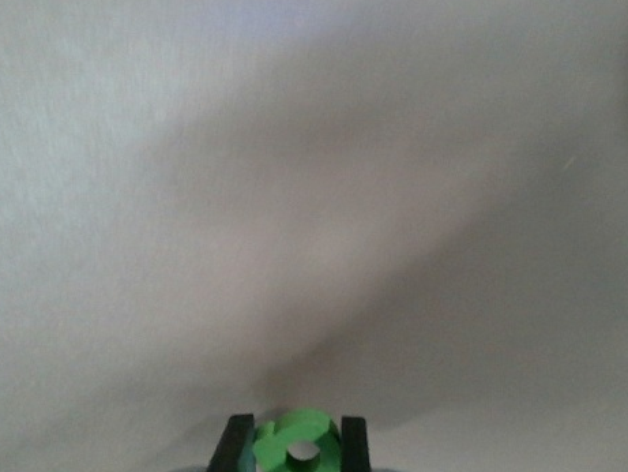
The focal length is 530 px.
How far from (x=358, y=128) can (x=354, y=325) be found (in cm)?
6.2

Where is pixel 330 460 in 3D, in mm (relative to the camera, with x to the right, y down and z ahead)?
(5, 69, 158)

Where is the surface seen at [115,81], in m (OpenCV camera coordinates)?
(-0.056, -0.043, 0.152)

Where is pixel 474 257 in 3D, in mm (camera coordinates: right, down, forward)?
(51, 7, 167)

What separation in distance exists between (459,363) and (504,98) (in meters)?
0.086

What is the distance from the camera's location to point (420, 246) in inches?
6.51

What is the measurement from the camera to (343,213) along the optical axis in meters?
0.162

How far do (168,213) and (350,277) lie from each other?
59 mm

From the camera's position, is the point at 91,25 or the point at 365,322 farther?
the point at 365,322

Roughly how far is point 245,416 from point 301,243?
0.054 meters

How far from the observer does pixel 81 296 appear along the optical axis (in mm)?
163

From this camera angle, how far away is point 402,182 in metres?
0.161

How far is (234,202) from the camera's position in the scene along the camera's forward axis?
16.0 cm

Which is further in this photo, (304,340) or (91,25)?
(304,340)

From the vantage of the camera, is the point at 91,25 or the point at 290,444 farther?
the point at 290,444

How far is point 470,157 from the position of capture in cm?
16.1

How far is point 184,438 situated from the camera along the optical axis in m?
0.174

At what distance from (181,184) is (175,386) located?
65mm

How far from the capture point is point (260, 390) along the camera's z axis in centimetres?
17.2

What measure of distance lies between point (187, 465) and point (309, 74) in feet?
0.436

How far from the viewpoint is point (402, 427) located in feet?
0.582
